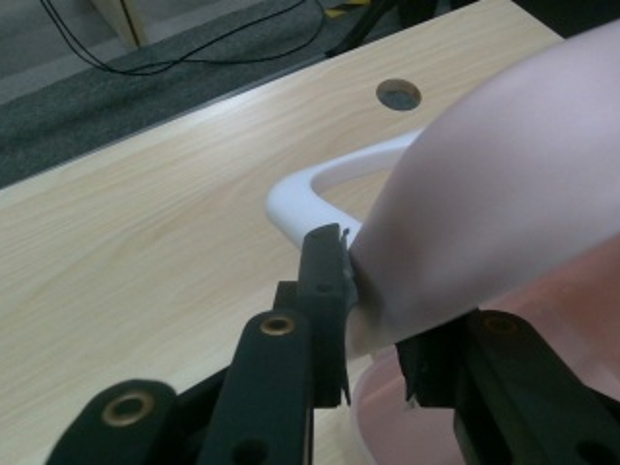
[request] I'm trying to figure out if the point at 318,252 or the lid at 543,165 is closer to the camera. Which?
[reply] The lid at 543,165.
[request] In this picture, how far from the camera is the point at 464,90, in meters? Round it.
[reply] 0.46 m.
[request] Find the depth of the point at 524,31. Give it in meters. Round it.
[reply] 0.51 m.
